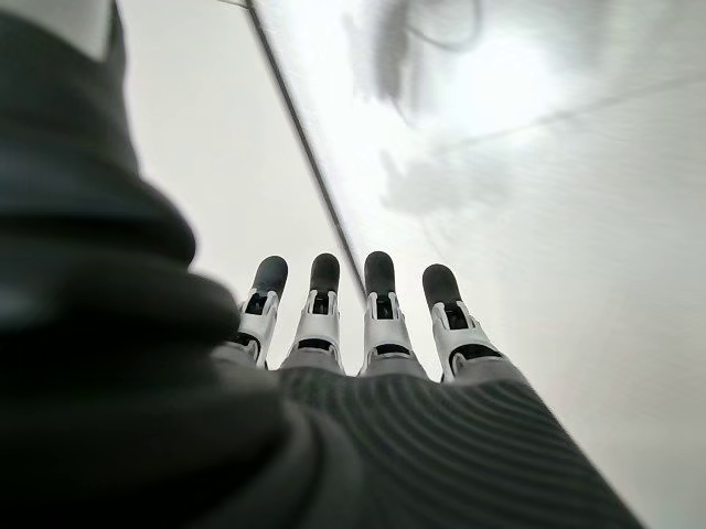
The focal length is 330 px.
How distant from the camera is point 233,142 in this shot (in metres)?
0.391

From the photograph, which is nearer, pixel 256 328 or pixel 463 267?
pixel 256 328

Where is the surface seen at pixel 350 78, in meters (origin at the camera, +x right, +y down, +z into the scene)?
(0.043, -0.316, 0.551)

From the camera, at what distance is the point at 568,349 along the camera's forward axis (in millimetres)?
676

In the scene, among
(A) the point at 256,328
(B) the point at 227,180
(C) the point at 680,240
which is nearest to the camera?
(A) the point at 256,328

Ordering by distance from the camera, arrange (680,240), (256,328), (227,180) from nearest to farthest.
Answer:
1. (256,328)
2. (227,180)
3. (680,240)

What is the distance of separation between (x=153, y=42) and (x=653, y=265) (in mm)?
792

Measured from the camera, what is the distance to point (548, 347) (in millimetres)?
690

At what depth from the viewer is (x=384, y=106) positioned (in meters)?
0.558

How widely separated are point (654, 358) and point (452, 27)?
708 mm

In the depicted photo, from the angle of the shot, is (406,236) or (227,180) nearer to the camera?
(227,180)

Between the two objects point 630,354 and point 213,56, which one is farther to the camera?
point 630,354

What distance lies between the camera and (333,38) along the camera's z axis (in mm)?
527

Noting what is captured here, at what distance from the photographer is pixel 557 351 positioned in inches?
27.05

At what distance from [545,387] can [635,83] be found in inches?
23.90

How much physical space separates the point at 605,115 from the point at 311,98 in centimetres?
45.3

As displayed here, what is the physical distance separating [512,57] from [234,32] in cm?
39.2

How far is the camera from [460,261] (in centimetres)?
66.0

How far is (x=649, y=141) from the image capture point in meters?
0.470

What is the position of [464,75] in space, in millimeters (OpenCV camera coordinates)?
(214, -292, 500)

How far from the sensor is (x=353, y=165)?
0.625 meters

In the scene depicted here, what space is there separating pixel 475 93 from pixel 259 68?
33.0cm

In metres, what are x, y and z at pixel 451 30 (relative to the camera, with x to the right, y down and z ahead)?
(0.185, -0.345, 0.477)
